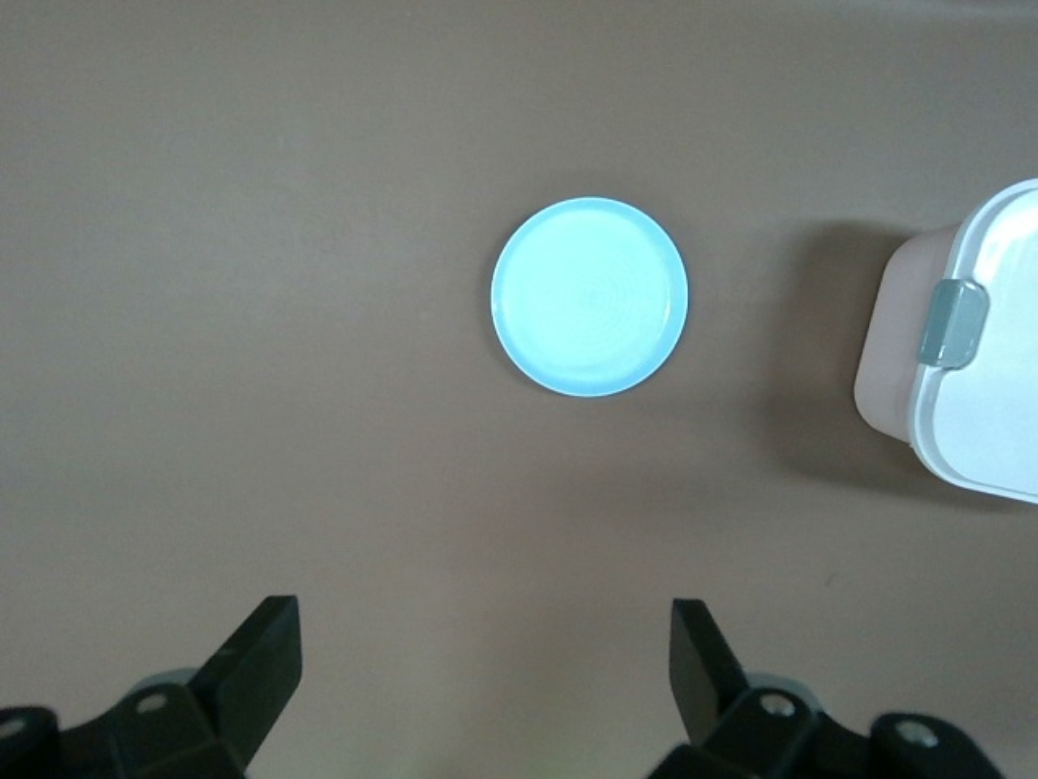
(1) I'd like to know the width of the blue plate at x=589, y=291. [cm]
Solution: 18.6
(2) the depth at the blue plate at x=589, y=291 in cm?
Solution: 60.4
